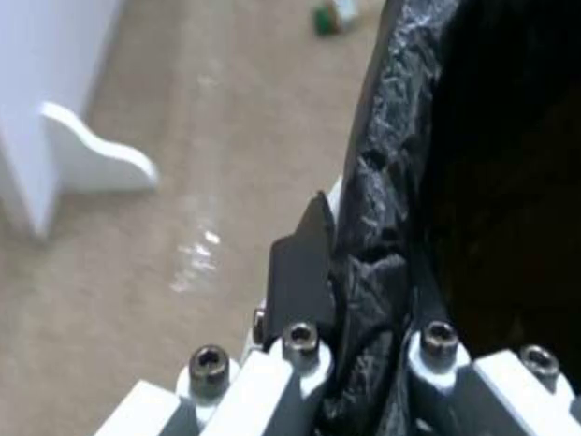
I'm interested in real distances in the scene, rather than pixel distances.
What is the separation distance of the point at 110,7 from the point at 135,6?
4.09 inches

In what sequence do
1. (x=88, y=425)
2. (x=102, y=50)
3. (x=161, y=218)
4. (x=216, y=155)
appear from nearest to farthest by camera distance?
(x=88, y=425)
(x=161, y=218)
(x=216, y=155)
(x=102, y=50)

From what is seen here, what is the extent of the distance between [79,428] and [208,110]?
0.462 metres

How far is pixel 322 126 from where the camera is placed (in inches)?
31.62

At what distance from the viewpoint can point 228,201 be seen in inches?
27.42

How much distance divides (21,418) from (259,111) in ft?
1.670

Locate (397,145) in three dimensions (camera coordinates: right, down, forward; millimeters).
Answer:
(26, -13, 110)

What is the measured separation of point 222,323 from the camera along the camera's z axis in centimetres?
57.7

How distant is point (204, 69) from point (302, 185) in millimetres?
315

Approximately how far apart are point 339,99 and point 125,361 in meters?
0.511

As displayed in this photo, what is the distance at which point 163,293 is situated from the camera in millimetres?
600

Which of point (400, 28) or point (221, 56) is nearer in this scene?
point (400, 28)

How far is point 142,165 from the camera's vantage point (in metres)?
0.691

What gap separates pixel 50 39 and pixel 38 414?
15.56 inches

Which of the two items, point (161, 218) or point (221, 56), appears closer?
point (161, 218)

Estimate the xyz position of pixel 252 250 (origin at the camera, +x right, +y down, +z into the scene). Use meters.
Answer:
(-0.053, 0.034, 0.643)

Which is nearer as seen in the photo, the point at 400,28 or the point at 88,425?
the point at 400,28

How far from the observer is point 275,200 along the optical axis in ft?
2.289

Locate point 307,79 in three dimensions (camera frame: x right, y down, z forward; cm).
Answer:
(3.4, -20.1, 88.5)

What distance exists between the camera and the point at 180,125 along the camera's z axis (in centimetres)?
79.7

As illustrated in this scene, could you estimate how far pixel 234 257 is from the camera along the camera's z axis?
0.636 m

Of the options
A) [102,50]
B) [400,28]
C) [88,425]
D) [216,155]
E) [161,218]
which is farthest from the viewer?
[102,50]

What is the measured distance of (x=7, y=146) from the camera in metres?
0.542
